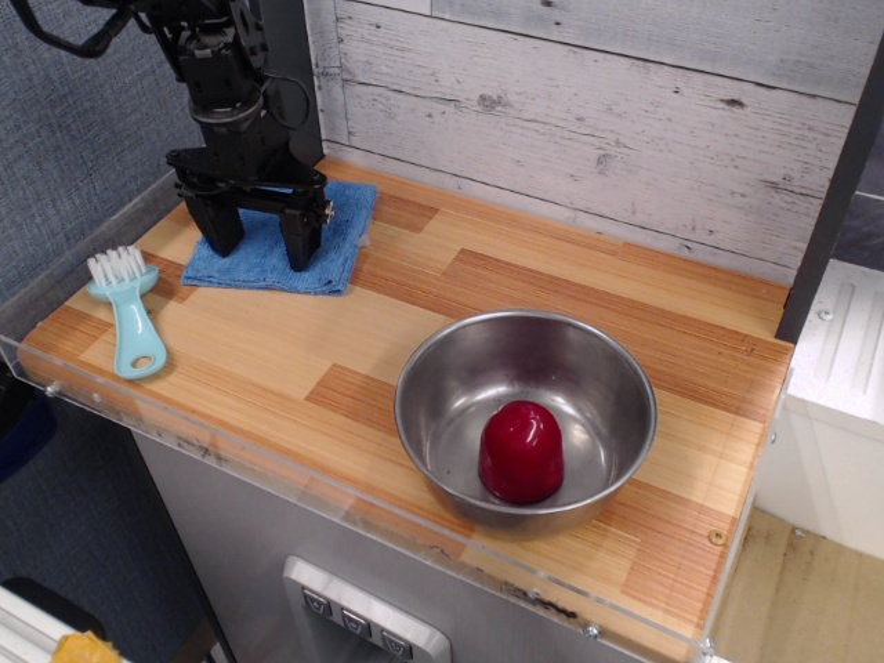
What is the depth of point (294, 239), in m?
0.499
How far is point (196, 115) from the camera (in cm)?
44.8
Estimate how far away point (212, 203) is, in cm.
50.7
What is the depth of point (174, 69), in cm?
43.7
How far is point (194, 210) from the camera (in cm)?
51.0
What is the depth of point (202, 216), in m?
0.511
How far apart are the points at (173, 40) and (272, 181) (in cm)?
8.9
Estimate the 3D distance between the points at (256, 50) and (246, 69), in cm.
1.1
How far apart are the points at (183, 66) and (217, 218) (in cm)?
11.2
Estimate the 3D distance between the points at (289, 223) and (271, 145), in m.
0.045
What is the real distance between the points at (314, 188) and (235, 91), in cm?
6.7
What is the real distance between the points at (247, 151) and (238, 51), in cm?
5.4
